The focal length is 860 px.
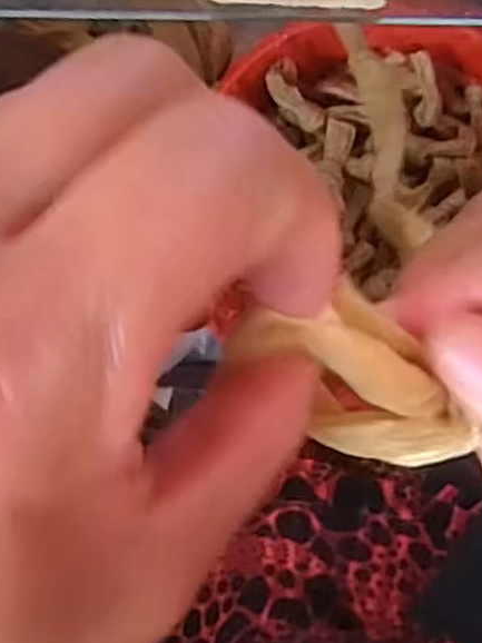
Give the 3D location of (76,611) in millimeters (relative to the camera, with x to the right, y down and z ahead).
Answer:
(-21, 37, 119)

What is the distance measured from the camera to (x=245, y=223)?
0.332 ft

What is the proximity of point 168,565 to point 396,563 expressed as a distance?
0.217m

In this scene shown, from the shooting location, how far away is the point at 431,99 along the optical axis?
56.1cm

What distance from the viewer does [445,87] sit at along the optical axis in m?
0.587

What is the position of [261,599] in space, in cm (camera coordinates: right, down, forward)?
(0.7, 9.4, 30.7)

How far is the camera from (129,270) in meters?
0.095

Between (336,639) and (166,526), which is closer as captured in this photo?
(166,526)

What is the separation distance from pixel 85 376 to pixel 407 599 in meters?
0.254

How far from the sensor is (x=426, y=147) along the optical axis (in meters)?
0.570

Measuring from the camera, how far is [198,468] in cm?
13.5

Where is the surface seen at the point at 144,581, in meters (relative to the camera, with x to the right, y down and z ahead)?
(-0.014, 0.037, 0.129)

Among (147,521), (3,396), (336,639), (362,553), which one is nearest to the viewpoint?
(3,396)

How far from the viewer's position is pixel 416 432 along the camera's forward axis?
0.553 feet

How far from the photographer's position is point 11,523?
99 mm

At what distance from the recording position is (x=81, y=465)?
0.333ft

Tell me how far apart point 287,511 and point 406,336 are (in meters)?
0.201

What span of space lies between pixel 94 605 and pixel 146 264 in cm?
5.2

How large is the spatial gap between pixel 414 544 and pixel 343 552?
0.091 feet

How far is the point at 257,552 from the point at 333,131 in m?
0.327

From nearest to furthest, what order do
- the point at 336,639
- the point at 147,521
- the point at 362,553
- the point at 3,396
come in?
1. the point at 3,396
2. the point at 147,521
3. the point at 336,639
4. the point at 362,553

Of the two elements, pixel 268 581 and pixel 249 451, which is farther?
pixel 268 581

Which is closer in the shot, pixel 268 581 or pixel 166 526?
pixel 166 526
